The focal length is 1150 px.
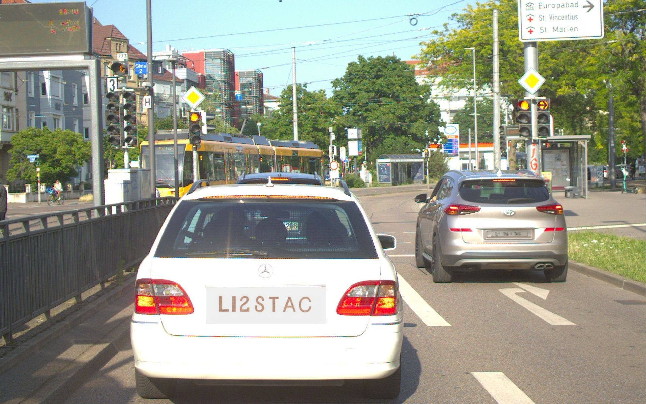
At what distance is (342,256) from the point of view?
701 centimetres

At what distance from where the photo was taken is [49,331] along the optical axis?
986 centimetres

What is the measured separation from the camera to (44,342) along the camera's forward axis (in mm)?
9191

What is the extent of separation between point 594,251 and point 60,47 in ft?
35.9

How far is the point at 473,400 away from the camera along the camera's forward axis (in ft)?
26.1

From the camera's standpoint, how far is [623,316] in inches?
504

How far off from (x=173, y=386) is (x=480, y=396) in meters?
2.19

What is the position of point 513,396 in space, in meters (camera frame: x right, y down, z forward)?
(1.36, 1.40, 8.16)

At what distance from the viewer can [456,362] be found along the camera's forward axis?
9634 millimetres

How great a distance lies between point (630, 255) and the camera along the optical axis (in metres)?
19.2

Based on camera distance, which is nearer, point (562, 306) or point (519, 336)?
point (519, 336)

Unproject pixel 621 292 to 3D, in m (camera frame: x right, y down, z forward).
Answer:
(4.01, 1.26, 15.39)

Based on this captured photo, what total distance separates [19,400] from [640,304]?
9.07m

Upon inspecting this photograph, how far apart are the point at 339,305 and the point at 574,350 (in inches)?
165

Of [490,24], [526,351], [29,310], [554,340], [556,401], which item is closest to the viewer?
[556,401]

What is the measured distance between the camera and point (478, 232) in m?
15.9

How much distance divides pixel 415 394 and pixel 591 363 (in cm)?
217

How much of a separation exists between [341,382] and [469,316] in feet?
20.8

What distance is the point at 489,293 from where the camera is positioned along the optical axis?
49.7 ft

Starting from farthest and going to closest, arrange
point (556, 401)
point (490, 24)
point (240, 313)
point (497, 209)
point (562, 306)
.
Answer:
1. point (490, 24)
2. point (497, 209)
3. point (562, 306)
4. point (556, 401)
5. point (240, 313)

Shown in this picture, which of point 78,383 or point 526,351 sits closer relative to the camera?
point 78,383

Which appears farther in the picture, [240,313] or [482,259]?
[482,259]

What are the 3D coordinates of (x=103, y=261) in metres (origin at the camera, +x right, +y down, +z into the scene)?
(-2.41, 0.70, 12.76)
